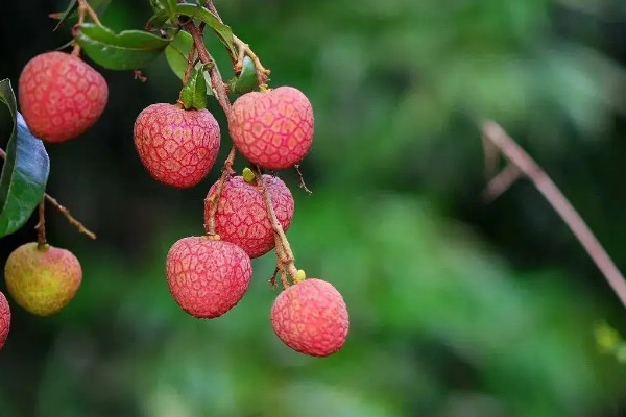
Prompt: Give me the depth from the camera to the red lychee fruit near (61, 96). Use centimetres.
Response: About 54 cm.

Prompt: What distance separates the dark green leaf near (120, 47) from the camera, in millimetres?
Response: About 547 mm.

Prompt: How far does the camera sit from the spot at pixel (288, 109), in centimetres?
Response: About 57 cm.

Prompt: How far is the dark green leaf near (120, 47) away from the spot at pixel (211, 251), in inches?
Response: About 4 in.

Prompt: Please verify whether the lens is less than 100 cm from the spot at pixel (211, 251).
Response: Yes.

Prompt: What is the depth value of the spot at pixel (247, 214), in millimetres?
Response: About 594 mm.

